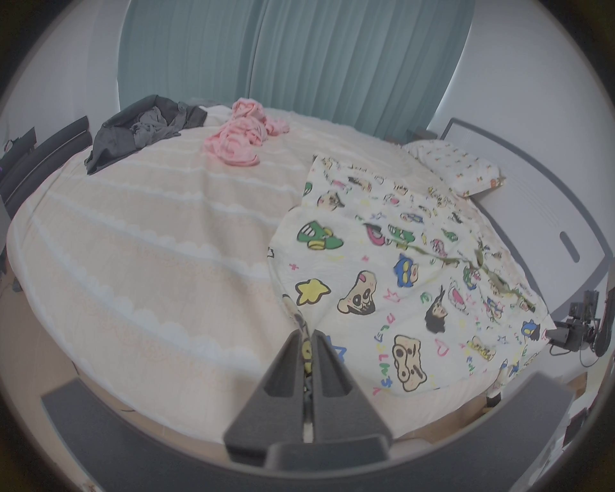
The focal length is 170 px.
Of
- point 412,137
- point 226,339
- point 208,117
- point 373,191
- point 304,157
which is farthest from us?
point 412,137

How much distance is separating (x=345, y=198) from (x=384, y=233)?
92 mm

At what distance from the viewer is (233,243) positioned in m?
0.166

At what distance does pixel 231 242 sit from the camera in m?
0.166

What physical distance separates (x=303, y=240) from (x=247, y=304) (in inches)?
3.04

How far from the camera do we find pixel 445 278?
0.183 metres

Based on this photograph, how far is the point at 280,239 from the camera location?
6.25 inches

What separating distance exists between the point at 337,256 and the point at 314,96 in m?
1.555

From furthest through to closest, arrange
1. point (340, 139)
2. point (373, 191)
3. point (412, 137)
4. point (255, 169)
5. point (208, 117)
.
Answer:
point (412, 137) > point (340, 139) > point (208, 117) > point (373, 191) > point (255, 169)

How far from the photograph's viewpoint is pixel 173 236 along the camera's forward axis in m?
0.152

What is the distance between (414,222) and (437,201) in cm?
20.5

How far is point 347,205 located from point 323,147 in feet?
1.048

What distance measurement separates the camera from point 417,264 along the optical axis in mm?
188

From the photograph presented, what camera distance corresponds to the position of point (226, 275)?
0.459ft

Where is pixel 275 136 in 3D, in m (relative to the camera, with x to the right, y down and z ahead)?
(-0.094, -0.340, 0.453)

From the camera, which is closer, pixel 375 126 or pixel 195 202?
pixel 195 202

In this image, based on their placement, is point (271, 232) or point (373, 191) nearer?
point (271, 232)

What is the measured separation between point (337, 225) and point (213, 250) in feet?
0.448

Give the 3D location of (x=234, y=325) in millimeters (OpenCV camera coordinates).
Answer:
(-55, 62, 115)

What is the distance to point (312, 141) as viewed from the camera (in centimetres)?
48.3

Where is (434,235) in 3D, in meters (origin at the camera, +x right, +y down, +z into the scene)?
(0.247, -0.019, 0.272)

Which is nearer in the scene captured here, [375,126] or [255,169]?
[255,169]

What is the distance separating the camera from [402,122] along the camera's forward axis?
123.8cm
